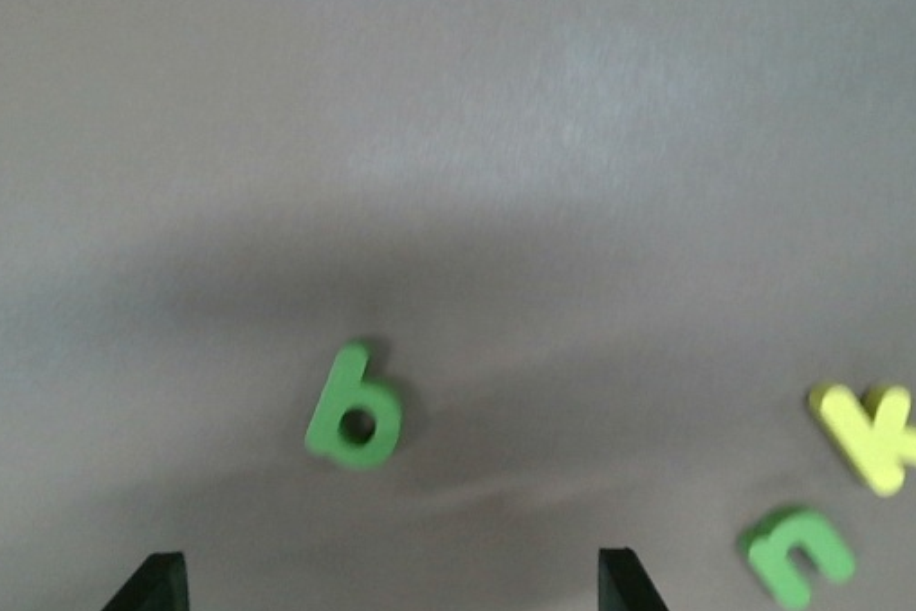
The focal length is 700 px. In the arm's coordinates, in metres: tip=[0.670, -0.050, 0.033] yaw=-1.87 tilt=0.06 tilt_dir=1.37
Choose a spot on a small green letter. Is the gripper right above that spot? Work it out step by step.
Small green letter: at (354, 429)
Spot straight below the gripper: (408, 500)
Offset right in the picture: about -0.015 m
Offset up in the picture: about 0.021 m
Picture right, in the arm's axes = (cos(yaw), sin(yaw)) = (cos(-1.87), sin(-1.87)) = (-0.295, -0.956)
Picture up, in the arm's axes = (-sin(yaw), cos(yaw)) = (0.956, -0.295)
Move = offset right * picture right + offset up * picture up = -0.015 * (-0.295, -0.956) + 0.021 * (0.956, -0.295) = (0.025, 0.008) m
New position = tip + move = (0.670, -0.050) + (0.025, 0.008) = (0.695, -0.042) m
Length of the move = sqrt(0.025^2 + 0.008^2) = 0.026 m
Lined up (within 0.02 m)? 0.026 >= 0.02, so no
